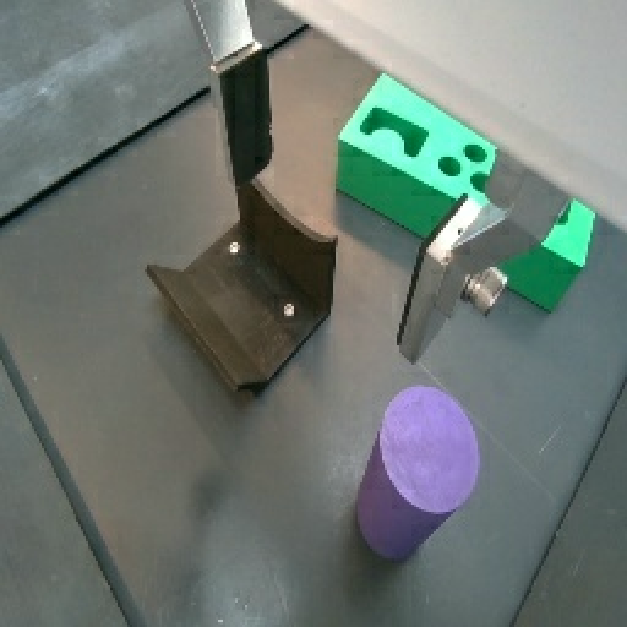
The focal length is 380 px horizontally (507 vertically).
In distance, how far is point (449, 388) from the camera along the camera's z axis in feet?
1.032

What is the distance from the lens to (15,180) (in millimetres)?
393

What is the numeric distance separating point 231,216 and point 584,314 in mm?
343

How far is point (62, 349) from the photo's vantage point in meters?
0.328

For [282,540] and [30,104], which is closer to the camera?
[282,540]

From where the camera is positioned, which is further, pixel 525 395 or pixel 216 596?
pixel 525 395

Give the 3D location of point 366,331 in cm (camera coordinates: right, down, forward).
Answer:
(5.3, 1.2, 33.7)

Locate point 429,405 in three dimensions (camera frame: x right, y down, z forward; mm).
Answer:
(65, 36, 200)

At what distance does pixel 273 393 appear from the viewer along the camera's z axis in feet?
1.023

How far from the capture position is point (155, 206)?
401 mm

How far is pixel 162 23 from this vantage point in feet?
1.500

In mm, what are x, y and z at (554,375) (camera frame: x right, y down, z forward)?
(209, 40, 319)

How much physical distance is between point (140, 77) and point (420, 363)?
39.7 cm

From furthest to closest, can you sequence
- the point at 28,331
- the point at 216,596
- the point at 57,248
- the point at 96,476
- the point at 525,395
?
the point at 57,248 > the point at 28,331 > the point at 525,395 > the point at 96,476 > the point at 216,596

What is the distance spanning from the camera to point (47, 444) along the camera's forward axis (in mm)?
292

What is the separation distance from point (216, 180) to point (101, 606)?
309mm

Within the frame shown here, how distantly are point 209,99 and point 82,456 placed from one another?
34.8 centimetres

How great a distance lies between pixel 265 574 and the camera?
25.5cm

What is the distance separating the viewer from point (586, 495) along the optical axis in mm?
264

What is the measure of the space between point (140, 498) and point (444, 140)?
1.166 feet

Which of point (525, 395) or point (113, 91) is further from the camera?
point (113, 91)

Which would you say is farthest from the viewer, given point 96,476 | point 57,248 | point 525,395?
point 57,248

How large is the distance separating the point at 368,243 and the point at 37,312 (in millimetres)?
312
